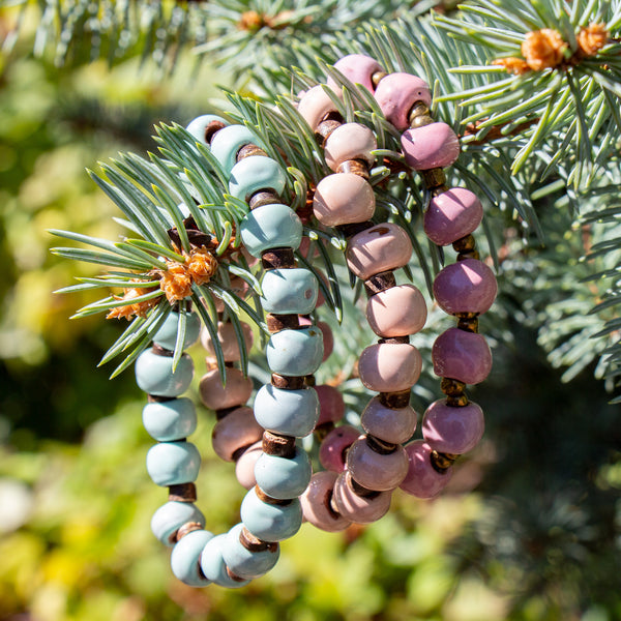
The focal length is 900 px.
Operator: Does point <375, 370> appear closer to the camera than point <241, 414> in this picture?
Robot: Yes
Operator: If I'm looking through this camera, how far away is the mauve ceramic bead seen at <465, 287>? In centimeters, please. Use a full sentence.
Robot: The mauve ceramic bead seen at <465, 287> sits 15.1 cm from the camera.
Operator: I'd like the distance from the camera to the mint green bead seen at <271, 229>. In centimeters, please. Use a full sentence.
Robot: From where the picture was taken, the mint green bead seen at <271, 229> is about 14.2 cm away.
